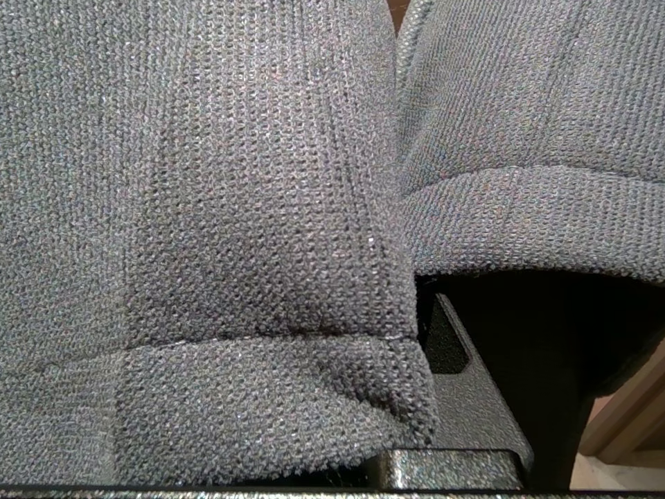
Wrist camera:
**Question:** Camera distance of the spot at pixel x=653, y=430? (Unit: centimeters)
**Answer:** The camera is separated from the spot at pixel x=653, y=430 by 64.8 centimetres.

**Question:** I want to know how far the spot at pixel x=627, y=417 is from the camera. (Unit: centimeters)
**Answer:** In this image, the depth of the spot at pixel x=627, y=417 is roughly 64.2 centimetres.

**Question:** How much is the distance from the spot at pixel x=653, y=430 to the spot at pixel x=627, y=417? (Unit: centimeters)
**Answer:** Going straight from the spot at pixel x=653, y=430 to the spot at pixel x=627, y=417 covers 4.9 centimetres.

